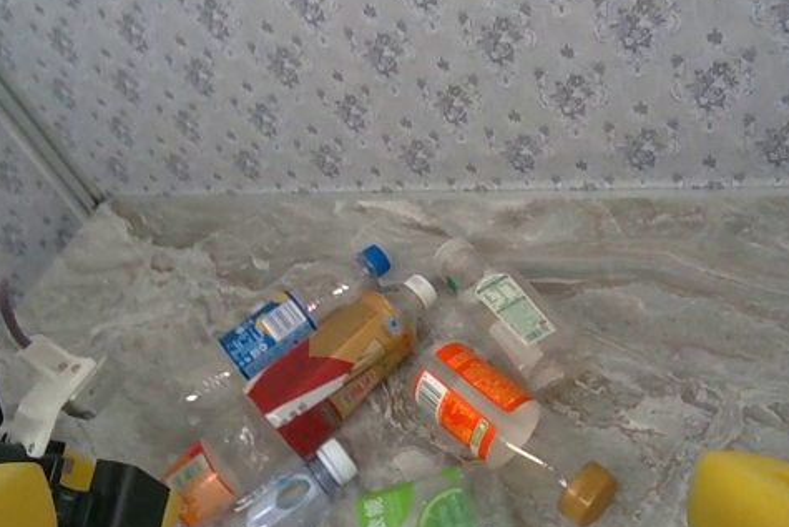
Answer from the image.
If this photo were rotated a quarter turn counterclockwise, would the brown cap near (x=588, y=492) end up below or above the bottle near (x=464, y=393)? above
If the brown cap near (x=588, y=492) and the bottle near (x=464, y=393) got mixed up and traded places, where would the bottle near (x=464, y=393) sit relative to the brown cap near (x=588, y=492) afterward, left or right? right
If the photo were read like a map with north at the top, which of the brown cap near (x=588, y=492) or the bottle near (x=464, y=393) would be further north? the bottle
